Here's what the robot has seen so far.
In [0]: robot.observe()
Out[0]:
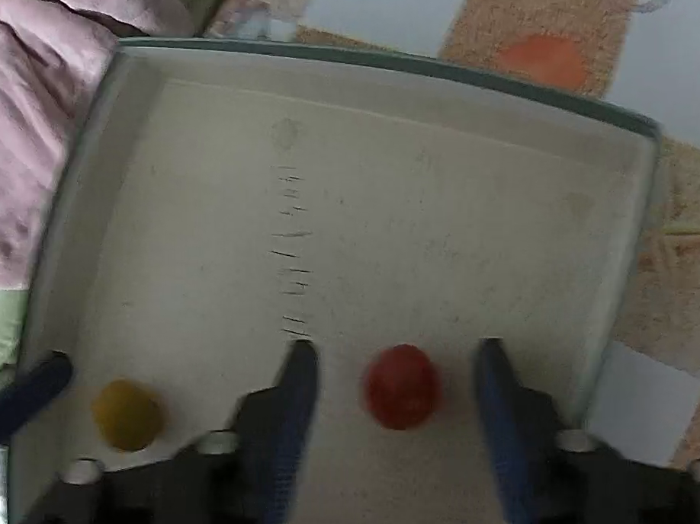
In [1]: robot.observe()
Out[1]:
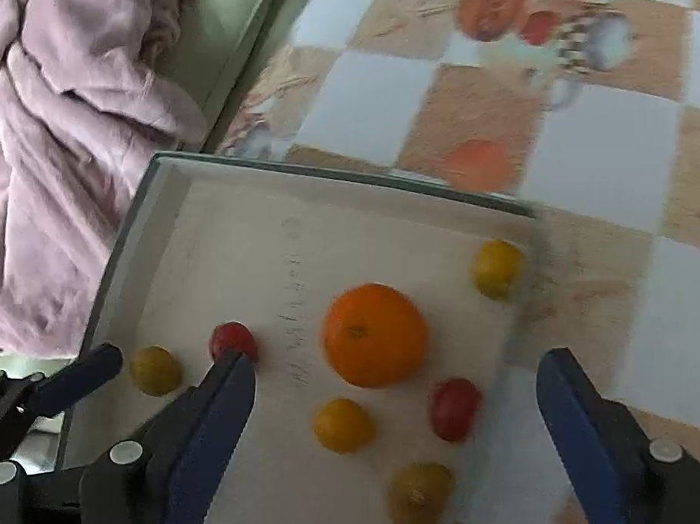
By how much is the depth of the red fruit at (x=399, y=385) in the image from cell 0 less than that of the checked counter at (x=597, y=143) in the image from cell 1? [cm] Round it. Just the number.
6
